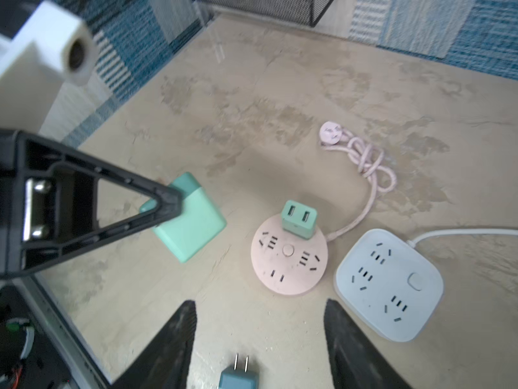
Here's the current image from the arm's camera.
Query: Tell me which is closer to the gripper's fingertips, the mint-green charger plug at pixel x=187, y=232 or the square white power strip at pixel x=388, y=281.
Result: mint-green charger plug
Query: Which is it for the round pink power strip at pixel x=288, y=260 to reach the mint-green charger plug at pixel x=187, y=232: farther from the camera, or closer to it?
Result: closer
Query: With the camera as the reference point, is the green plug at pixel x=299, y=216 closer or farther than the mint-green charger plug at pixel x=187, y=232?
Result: farther
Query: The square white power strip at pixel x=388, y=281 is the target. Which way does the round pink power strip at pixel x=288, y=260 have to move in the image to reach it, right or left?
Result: right
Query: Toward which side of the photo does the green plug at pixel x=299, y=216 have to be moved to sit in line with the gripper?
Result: left
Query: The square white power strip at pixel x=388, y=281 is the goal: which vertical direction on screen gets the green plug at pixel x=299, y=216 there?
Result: down
